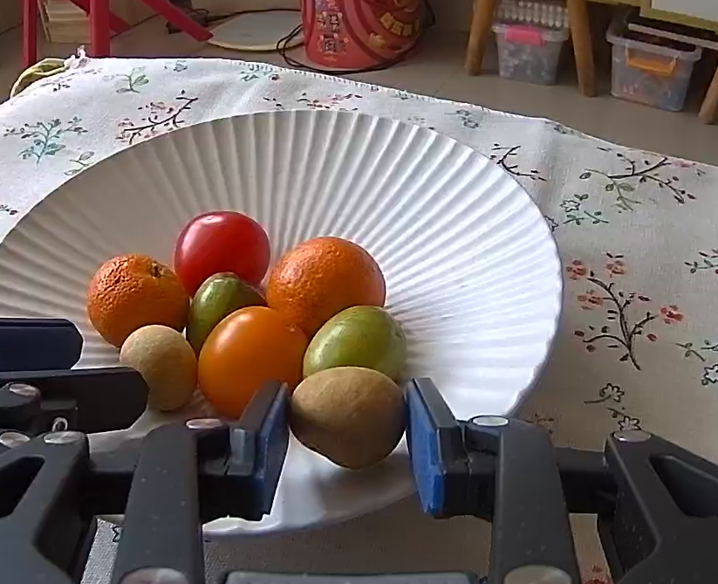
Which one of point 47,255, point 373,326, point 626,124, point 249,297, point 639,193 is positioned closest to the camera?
point 373,326

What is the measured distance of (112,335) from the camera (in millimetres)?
211

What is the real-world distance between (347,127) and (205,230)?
3.55 inches

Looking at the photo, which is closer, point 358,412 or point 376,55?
point 358,412

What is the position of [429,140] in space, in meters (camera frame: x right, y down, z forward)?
(0.030, -0.064, 0.272)

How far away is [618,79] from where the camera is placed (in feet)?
3.417

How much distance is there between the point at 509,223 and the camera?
232mm

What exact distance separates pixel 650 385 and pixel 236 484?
0.174 meters

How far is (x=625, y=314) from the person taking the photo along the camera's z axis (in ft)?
0.802

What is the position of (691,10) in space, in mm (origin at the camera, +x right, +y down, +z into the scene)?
(534, -437, 865)

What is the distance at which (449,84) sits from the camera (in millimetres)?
1145

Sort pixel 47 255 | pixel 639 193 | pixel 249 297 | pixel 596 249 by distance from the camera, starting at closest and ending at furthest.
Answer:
pixel 249 297, pixel 47 255, pixel 596 249, pixel 639 193

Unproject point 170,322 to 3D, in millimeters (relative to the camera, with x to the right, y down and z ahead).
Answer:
(-64, 11, 215)

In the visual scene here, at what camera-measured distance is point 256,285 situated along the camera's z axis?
0.245 meters

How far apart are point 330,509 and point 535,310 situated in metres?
0.090

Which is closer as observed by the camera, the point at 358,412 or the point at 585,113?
the point at 358,412

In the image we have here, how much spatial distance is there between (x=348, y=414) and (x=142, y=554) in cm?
7.3

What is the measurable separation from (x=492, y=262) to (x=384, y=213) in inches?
2.32

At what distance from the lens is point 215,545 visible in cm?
18.3

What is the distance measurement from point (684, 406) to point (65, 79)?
0.433 m

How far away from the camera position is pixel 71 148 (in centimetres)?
36.2

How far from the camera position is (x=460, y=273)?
23.1 cm

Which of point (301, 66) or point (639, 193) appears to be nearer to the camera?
point (639, 193)
